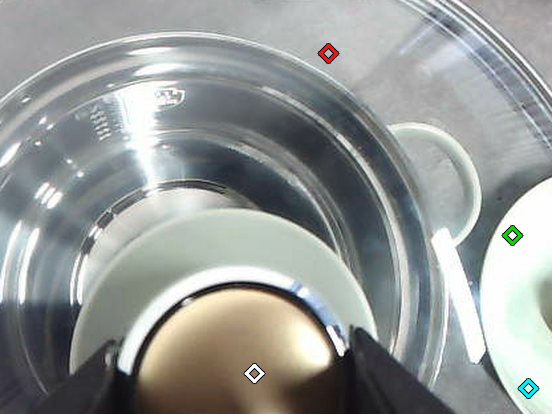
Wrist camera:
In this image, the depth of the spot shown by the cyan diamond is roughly 42.7 centimeters.
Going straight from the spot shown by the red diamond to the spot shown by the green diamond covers 18.9 centimeters.
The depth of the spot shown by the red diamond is 45.1 centimeters.
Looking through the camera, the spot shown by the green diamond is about 44.7 centimeters away.
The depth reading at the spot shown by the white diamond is 9.4 centimeters.
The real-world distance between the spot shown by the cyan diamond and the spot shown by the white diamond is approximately 39.1 centimeters.
